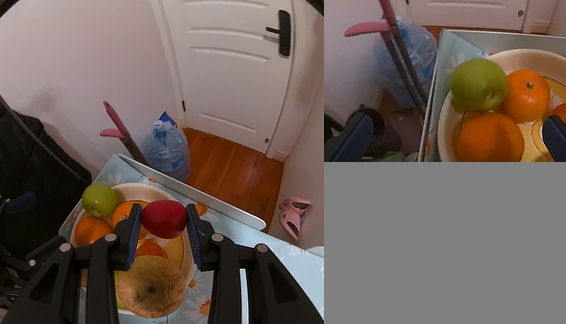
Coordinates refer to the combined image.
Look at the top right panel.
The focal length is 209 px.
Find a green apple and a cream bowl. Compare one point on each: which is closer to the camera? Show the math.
Green apple: pixel (479, 83), depth ≈ 17.2 cm
Cream bowl: pixel (531, 54), depth ≈ 24.4 cm
Compare the depths: 17.2 < 24.4
Closer to the camera: green apple
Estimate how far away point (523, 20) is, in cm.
132.0
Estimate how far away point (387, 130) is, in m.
0.805
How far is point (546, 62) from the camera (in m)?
0.243
